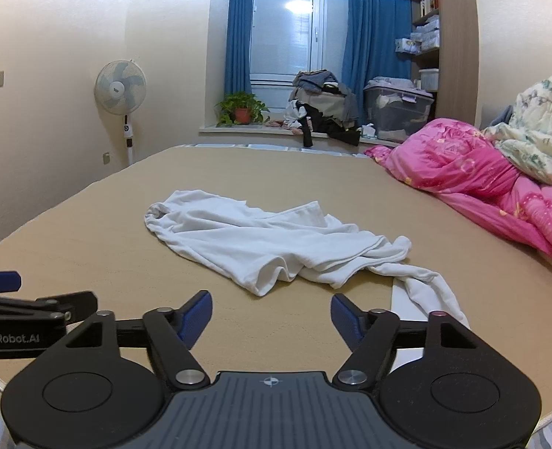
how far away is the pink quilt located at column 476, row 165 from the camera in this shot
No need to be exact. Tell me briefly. I'd say 82 cm.
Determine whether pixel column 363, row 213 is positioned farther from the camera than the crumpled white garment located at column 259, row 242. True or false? True.
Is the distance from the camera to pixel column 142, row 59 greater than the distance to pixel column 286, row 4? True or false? False.
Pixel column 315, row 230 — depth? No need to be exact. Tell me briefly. It's roughly 56 cm from the lens.
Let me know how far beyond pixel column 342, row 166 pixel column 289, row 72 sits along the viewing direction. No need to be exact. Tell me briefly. About 121 cm further away.
